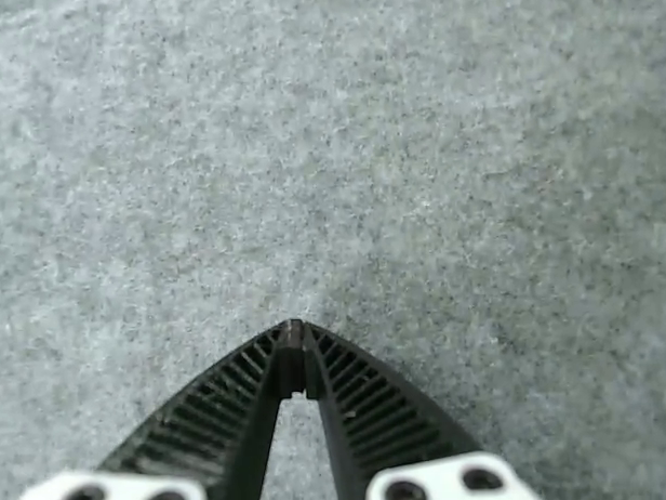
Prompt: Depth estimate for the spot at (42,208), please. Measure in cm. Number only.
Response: 16.0

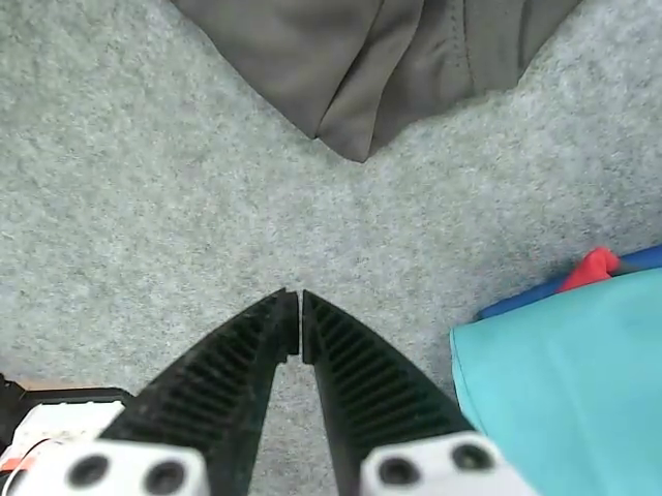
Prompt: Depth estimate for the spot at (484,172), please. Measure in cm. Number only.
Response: 19.8

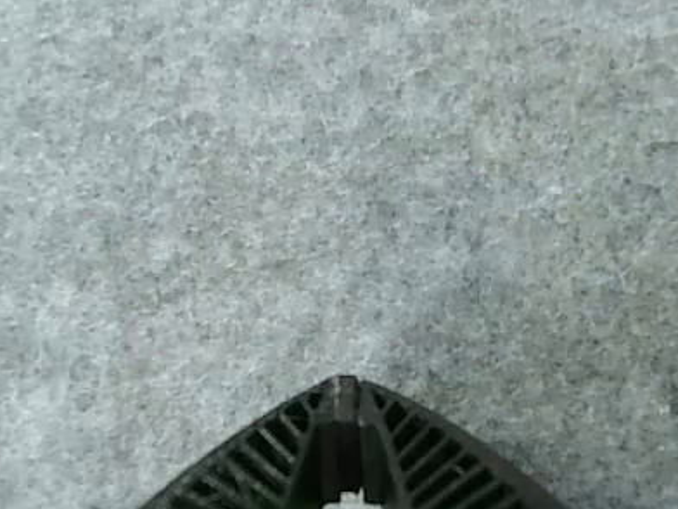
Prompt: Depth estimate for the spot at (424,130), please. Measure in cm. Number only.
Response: 13.9

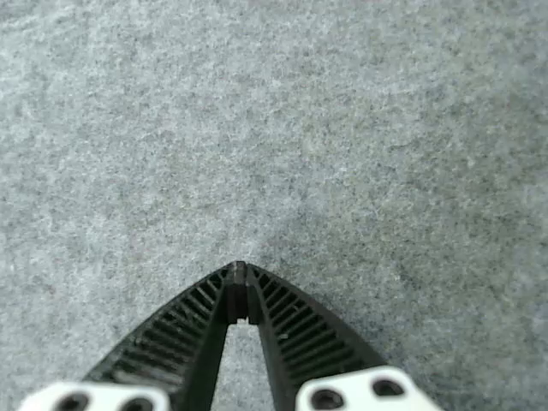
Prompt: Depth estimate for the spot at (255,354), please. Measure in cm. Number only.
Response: 13.7

